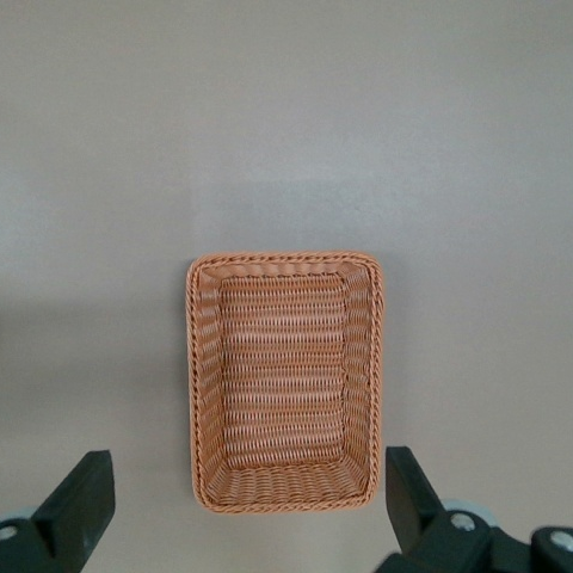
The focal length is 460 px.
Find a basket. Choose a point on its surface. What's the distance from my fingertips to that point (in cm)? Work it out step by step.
Where the fingertips would meet: at (250, 456), depth ≈ 16.4 cm
Basket: at (284, 325), depth ≈ 63.0 cm
Ahead = object depth − fingertip depth = 63.0 − 16.4 = 46.6 cm
Right of the fingertips ≈ 1.6 cm
Down from the fingertips ≈ -1.0 cm
Straight-line distance = √(ahead² + right² + down²) = √(46.6² + 1.6² + (-1.0)²) = 46.6 cm
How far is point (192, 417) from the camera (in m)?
0.580
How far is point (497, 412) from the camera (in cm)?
65.7
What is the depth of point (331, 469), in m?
0.652
